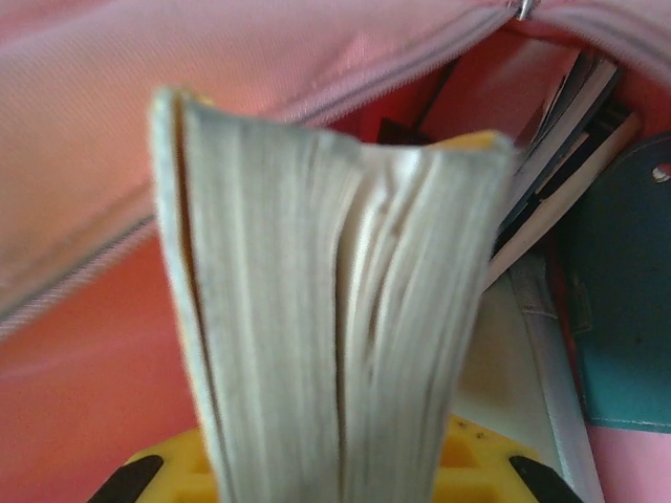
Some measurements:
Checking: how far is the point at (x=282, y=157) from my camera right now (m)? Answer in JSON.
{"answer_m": 0.049}
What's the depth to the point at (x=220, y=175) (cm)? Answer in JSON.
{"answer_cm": 4.8}
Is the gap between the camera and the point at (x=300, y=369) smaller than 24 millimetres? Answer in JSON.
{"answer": false}
